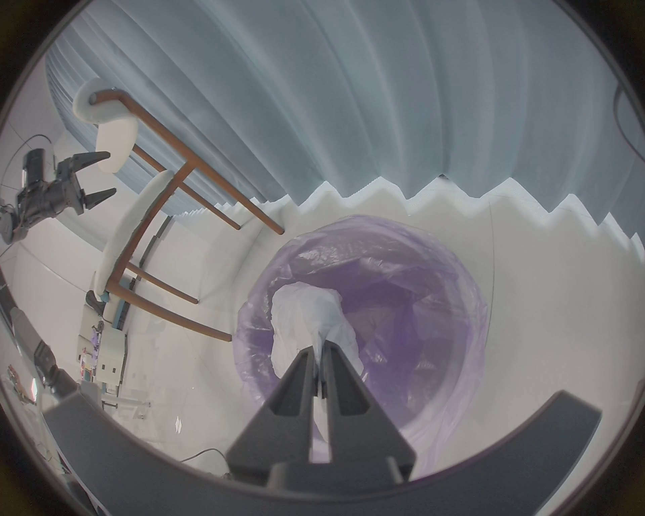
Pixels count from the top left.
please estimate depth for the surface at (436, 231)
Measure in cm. Roughly 37.0 centimeters.
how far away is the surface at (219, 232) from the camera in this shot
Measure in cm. Roughly 93.8 centimeters.
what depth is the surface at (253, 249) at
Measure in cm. Roughly 68.3 centimeters.
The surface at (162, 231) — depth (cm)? Roughly 226.8 centimeters.
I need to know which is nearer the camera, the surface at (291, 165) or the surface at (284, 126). The surface at (284, 126).
